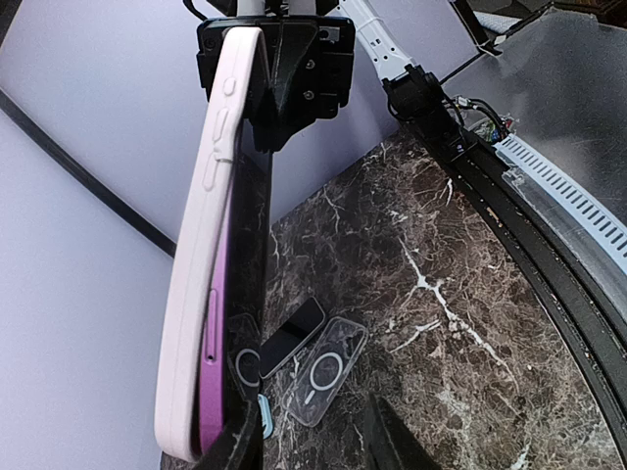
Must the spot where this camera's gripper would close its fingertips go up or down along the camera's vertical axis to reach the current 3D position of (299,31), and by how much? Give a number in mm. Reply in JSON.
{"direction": "up", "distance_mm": 167}

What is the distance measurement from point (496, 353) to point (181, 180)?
82.3cm

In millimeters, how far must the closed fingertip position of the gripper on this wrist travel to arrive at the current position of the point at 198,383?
36

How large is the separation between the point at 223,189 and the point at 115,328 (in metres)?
0.758

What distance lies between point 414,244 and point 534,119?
11.17 inches

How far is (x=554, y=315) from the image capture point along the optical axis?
0.850ft

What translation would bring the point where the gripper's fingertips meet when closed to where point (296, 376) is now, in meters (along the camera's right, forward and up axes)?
(-0.016, 0.362, -0.148)

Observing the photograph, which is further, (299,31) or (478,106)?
(478,106)

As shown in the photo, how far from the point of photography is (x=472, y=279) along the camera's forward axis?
358 millimetres

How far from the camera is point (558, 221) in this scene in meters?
0.307

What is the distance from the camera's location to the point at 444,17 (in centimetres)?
61.3

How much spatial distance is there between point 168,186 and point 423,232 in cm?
69.2

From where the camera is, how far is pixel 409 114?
0.519 meters

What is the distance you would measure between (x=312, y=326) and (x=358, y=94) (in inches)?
20.42

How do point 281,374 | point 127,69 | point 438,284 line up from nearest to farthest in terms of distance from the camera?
1. point 438,284
2. point 281,374
3. point 127,69

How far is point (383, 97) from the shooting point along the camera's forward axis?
71.4 cm

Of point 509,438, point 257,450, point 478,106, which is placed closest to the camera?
point 257,450

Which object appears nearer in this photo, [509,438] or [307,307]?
[509,438]

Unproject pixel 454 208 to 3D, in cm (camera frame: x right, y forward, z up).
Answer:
(21.3, 44.9, 4.0)

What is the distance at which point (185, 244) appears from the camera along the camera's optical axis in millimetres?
89

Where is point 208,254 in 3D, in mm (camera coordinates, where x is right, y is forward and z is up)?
(-26, 87, -5)

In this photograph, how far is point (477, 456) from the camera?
0.749 ft

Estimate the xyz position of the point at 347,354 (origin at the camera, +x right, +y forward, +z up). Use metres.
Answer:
(0.055, 0.419, -0.155)

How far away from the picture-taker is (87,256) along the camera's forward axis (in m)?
0.720

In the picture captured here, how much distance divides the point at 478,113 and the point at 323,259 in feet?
1.298

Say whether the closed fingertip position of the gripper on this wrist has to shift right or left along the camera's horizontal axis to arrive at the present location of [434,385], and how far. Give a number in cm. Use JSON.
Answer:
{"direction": "right", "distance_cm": 13.2}

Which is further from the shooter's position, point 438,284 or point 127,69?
point 127,69
